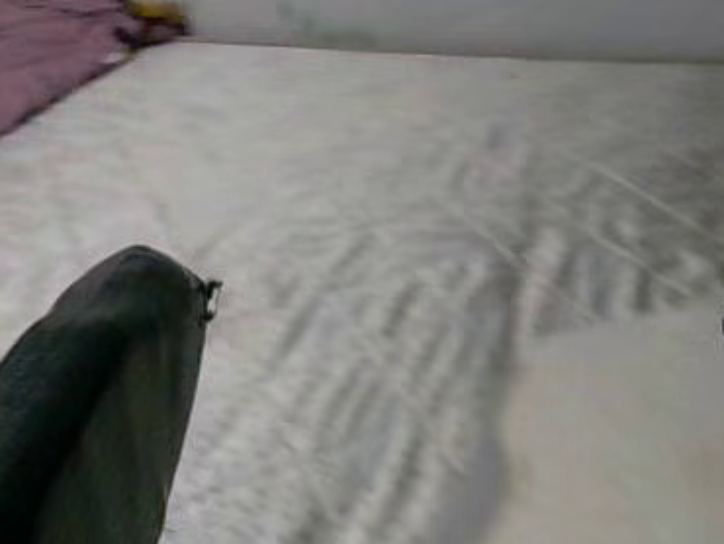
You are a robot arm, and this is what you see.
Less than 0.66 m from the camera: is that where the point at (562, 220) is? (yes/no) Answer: No.
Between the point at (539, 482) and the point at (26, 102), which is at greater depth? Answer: The point at (26, 102).
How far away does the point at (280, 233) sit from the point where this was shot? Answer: 0.857 m.
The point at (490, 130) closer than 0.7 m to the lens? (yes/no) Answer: No.
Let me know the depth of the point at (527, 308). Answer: 0.713 m.
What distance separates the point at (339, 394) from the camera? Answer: 0.641 m.
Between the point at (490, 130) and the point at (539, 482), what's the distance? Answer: 0.721 m.
